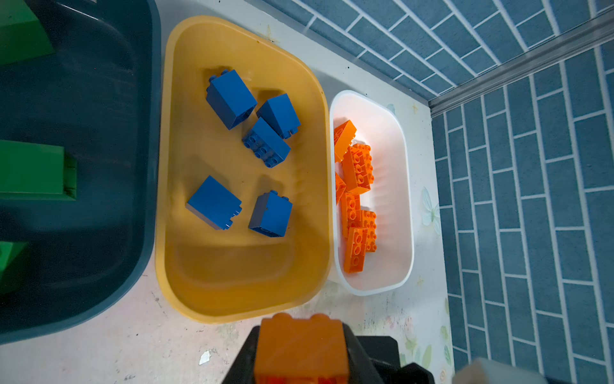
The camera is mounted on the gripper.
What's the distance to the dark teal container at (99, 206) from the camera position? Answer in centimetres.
Maybe 18.0 cm.

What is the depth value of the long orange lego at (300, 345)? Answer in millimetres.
81 mm.

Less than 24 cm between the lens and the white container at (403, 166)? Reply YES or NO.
NO

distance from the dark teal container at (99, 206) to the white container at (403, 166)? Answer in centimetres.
36.9 cm

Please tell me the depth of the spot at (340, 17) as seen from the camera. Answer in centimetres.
It's 36.2 cm away.

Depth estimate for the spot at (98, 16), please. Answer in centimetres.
Close to 18.7 cm.

